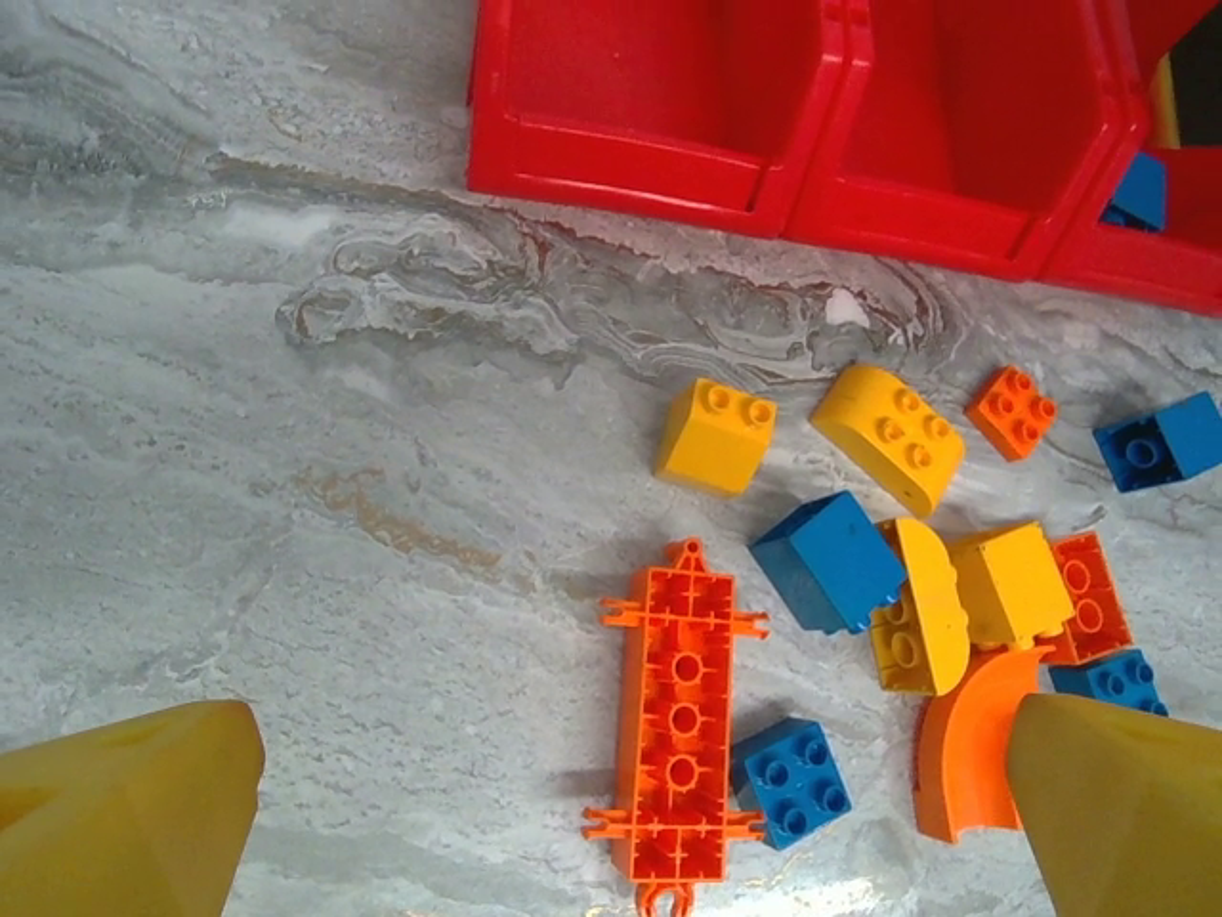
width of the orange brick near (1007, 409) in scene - 3 cm
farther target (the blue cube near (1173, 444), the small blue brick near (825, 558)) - the blue cube
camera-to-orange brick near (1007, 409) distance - 32 cm
